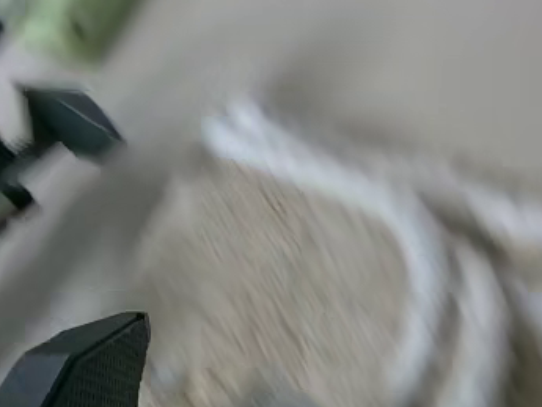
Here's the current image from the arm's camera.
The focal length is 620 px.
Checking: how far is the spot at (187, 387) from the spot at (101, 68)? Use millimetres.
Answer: From the spot at (187, 387) to the spot at (101, 68) it is 267 mm.
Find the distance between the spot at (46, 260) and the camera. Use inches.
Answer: Seen from the camera, the spot at (46, 260) lies at a depth of 12.0 in.
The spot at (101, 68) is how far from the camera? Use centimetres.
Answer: From the viewpoint of this photo, the spot at (101, 68) is 39.2 cm away.
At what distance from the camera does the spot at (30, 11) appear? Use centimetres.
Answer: From the lens, the spot at (30, 11) is about 43.8 cm away.
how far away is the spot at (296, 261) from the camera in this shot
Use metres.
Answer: In camera coordinates, the spot at (296, 261) has a depth of 0.172 m.
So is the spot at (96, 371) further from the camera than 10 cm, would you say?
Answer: no
